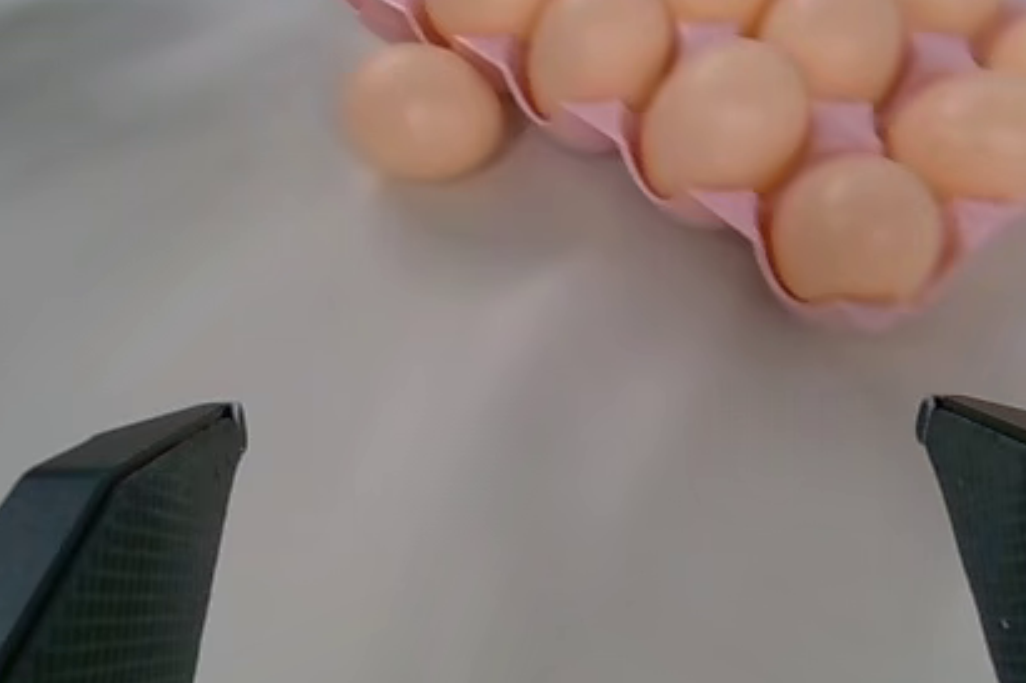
[request] If someone accidentally deleted half the image and the matching peach-orange egg at pixel 857,228 vanished, which half went, right or left?
[reply] right
[request] Suppose the matching peach-orange egg at pixel 857,228 gets flicked horizontally so it crosses the whole picture before leaving. Does it go left or right?
[reply] left
